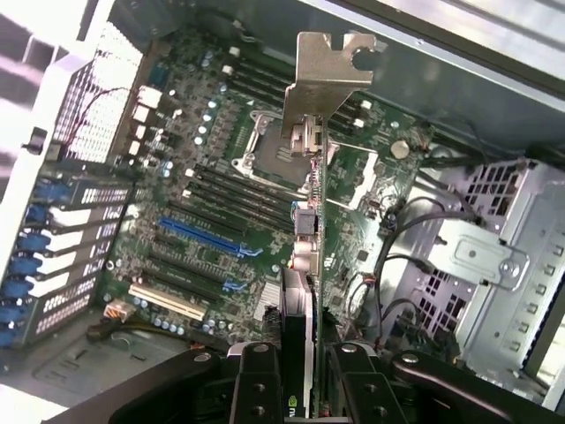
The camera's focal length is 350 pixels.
[request] Give me the depth of the point at (507, 336). Use metres. Answer in a sentence.
[reply] The point at (507, 336) appears at a camera distance of 0.31 m.
[request] What's the distance between the point at (507, 336) and the point at (428, 187) (metres)? Answer in a sentence.
[reply] Measured in 3D, the distance from the point at (507, 336) to the point at (428, 187) is 0.17 m.
[request] What's the range from the camera to the point at (166, 144) (metres)? Answer in a sentence.
[reply] Measured from the camera, the point at (166, 144) is 0.37 m away.
[request] Compare the point at (512, 211) with the point at (443, 132): which one is closer to the camera? Answer in a sentence.
[reply] In the depth comparison of the point at (512, 211) and the point at (443, 132), the closer one is the point at (512, 211).
[request] How far is the point at (95, 329) away from the point at (52, 330) (metres)? Answer in a sentence.
[reply] The Euclidean distance from the point at (95, 329) to the point at (52, 330) measures 0.04 m.
[request] please estimate depth for the point at (95, 329)
Use metres. Answer in a sentence.
[reply] The estimated depth of the point at (95, 329) from the camera is 0.33 m.
[request] is the camera less than 0.2 m away from the point at (428, 187)
True or false?
[reply] false
[request] Estimate the distance from the camera to the point at (52, 330). Use metres. Answer in a sentence.
[reply] From the lens, the point at (52, 330) is about 0.32 m away.
